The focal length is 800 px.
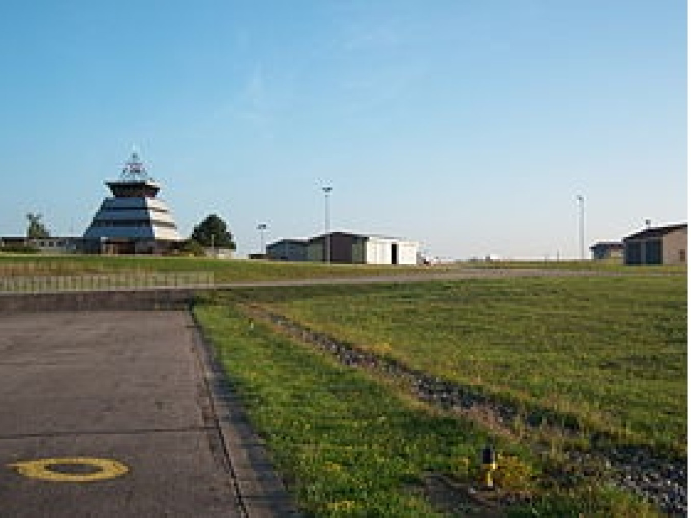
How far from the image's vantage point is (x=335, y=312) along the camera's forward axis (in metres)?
30.9

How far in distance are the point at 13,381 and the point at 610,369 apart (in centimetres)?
1020

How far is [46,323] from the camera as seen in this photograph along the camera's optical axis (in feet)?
99.5

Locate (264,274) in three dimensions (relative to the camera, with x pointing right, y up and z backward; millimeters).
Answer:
(-6140, -1192, -60463)

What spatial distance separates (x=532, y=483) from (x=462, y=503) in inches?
28.2

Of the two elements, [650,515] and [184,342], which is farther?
[184,342]

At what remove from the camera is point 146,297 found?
134 feet

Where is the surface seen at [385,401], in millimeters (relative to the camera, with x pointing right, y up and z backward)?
(516, -1835, -10289)

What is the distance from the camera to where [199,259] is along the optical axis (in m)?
73.7

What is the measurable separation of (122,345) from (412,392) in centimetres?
1107

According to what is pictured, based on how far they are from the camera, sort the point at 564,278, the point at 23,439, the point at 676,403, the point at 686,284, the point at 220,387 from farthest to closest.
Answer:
1. the point at 564,278
2. the point at 686,284
3. the point at 220,387
4. the point at 676,403
5. the point at 23,439

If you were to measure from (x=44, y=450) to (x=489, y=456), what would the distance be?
449 centimetres

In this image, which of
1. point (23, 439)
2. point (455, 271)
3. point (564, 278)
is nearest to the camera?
point (23, 439)

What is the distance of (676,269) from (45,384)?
181ft

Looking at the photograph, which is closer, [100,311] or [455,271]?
[100,311]

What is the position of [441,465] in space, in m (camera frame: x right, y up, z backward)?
(0.84, -1.81, -6.99)

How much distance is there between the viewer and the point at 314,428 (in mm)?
8773

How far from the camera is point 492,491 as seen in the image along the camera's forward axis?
6.24 meters

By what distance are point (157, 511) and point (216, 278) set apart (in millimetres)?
50545

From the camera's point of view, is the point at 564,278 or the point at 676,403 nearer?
the point at 676,403

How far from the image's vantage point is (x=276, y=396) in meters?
11.0

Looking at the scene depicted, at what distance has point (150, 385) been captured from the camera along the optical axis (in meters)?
12.8

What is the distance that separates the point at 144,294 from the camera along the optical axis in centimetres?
4090
